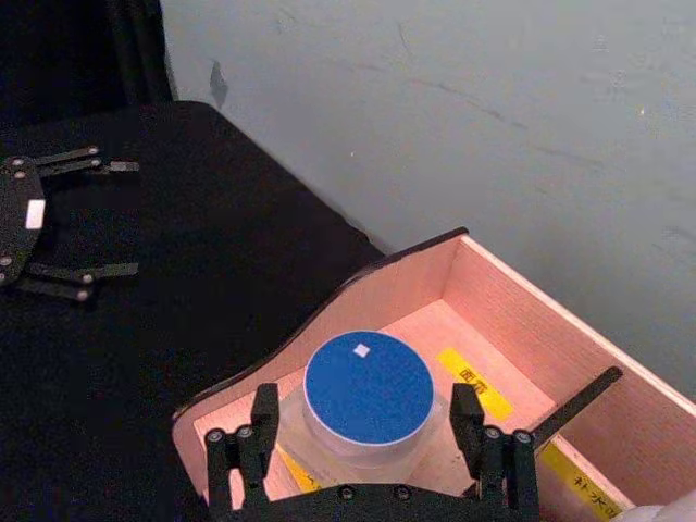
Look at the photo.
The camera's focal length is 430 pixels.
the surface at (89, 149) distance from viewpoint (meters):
0.281
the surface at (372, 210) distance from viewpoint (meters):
0.458
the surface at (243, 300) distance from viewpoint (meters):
0.391
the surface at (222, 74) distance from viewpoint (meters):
0.639
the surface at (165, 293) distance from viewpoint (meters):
0.390
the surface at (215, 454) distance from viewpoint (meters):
0.125
